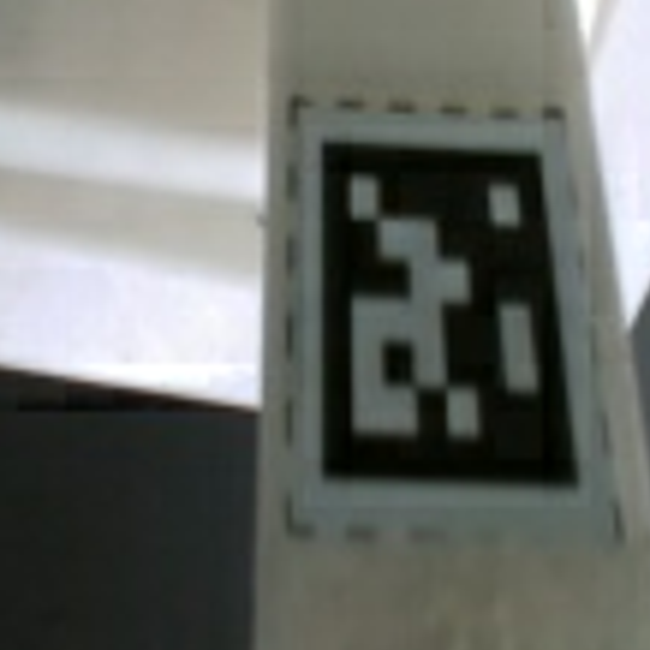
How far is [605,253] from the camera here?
81 mm

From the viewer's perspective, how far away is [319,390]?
0.075m

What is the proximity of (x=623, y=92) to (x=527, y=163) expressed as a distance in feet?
0.145

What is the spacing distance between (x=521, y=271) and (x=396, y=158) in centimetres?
1.3

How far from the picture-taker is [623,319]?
0.079 m

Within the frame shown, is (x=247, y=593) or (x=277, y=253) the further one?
(x=247, y=593)

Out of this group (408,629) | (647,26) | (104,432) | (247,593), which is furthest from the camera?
(247,593)

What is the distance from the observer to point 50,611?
25.0cm

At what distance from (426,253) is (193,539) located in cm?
16.2

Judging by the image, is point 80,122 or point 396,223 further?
point 80,122

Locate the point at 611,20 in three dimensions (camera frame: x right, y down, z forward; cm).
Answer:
(3.6, -2.1, 11.6)

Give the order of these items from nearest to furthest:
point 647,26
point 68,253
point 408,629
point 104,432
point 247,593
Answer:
point 408,629
point 647,26
point 68,253
point 104,432
point 247,593

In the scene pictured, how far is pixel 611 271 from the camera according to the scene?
0.263 feet

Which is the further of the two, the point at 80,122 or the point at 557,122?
the point at 80,122

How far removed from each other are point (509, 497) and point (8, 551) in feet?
0.618

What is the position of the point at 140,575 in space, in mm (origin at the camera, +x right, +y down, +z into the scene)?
(-47, 36, 242)

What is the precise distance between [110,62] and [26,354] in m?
0.036

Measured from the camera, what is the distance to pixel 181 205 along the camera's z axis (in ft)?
0.452

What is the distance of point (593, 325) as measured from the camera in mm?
78

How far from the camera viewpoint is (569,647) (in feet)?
0.222

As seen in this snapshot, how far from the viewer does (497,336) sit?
0.253 ft

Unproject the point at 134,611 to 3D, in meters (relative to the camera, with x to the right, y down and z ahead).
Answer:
(-0.050, 0.042, 0.251)
